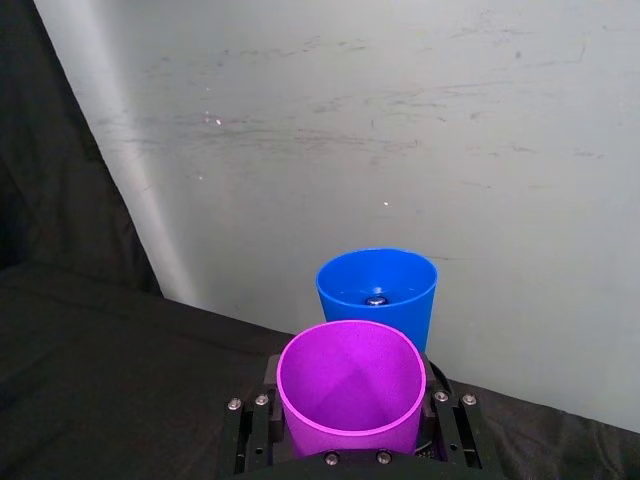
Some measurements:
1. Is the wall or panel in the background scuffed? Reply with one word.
Yes
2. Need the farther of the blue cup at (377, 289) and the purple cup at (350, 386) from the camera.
the blue cup
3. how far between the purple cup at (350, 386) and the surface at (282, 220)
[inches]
24.9 inches
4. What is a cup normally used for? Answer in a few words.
Holding drinks
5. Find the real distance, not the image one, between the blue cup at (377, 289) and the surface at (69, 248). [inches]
31.5 inches
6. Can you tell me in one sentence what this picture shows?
A purple cup sits between black gripper parts in front of a blue cup, with black fabric and a scuffed grey panel around them.
